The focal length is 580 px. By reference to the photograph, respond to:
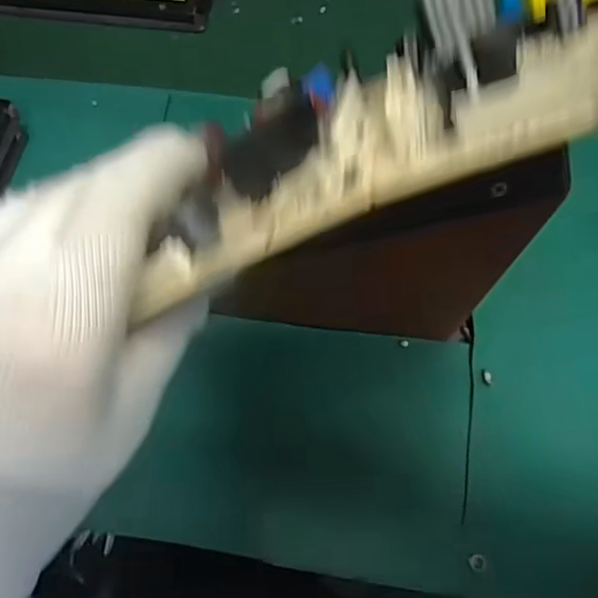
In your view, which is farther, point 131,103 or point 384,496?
point 131,103

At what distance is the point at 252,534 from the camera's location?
1.144ft

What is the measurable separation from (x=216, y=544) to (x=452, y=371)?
0.183 metres

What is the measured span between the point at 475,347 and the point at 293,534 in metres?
0.166

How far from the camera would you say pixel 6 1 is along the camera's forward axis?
508 millimetres

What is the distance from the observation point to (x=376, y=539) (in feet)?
1.181

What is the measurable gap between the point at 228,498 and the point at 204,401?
60mm

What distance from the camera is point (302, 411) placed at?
0.376 meters

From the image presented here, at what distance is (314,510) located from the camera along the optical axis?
36.2 centimetres

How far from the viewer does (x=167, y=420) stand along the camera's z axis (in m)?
0.347

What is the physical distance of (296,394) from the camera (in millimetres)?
376

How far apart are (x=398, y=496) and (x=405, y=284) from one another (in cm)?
13.2

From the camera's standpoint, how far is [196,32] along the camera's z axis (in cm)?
51.6

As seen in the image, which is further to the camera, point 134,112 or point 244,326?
point 134,112

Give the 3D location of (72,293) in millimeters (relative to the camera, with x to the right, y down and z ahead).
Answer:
(-50, -1, 124)

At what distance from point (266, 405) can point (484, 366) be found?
14.1 centimetres

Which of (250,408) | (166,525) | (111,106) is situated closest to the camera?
(166,525)

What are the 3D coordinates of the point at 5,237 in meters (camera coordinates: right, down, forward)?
(-0.070, -0.015, 0.133)

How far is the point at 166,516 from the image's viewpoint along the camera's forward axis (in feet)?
1.092

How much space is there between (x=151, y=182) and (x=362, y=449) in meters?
0.272

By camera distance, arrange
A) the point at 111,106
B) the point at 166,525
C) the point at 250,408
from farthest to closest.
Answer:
the point at 111,106
the point at 250,408
the point at 166,525

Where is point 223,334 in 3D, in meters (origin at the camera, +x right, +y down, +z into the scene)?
(-0.049, 0.023, 0.368)

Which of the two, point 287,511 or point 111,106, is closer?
point 287,511
